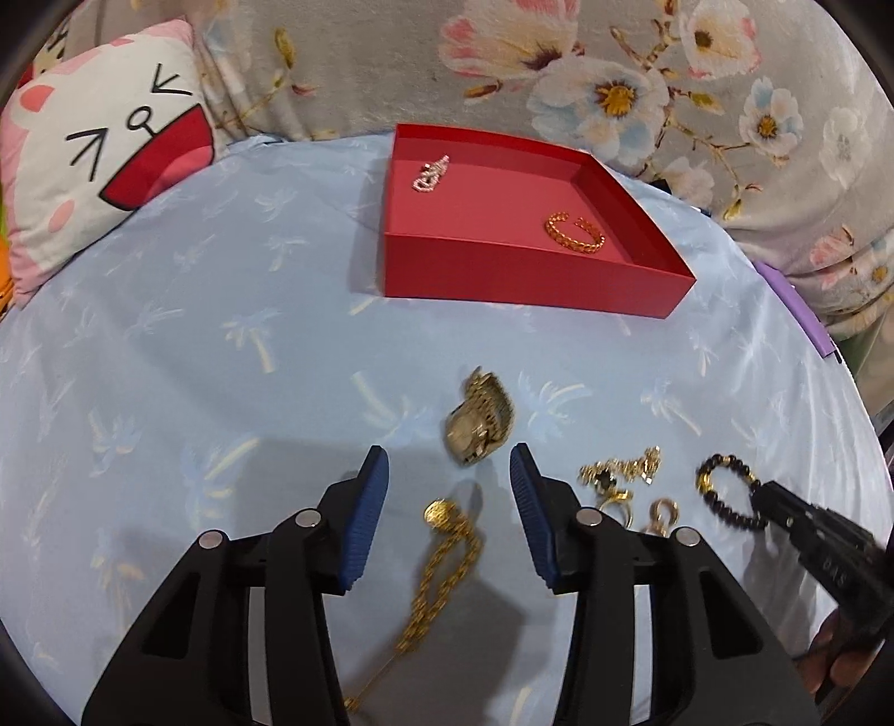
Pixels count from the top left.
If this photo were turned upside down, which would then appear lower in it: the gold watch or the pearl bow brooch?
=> The pearl bow brooch
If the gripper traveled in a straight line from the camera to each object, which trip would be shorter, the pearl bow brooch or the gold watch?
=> The gold watch
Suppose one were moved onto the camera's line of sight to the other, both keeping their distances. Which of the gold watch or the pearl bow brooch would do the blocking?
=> The gold watch
